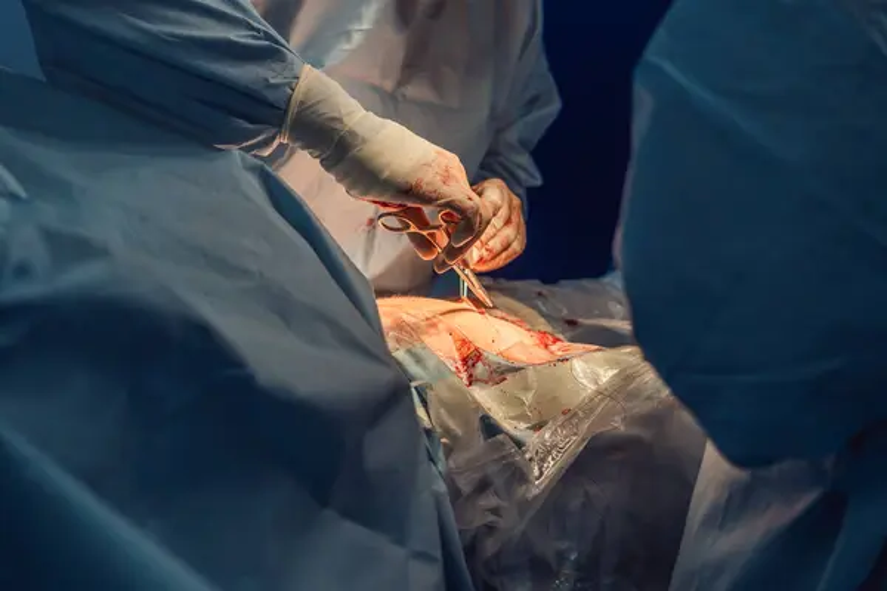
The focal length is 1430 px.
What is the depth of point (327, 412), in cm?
106.2
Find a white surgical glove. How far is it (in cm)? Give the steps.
Location: (383, 161)
Edge pixels: (293, 95), (482, 232)
Apparent size = sqrt((482 - 293)**2 + (232 - 95)**2) = 233 px
True size ~ 20.5 cm
Depth = focal length * true size / apparent size = 1430 * 20.5 / 233 = 125.8 cm
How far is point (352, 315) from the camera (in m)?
1.114
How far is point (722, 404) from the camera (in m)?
0.928
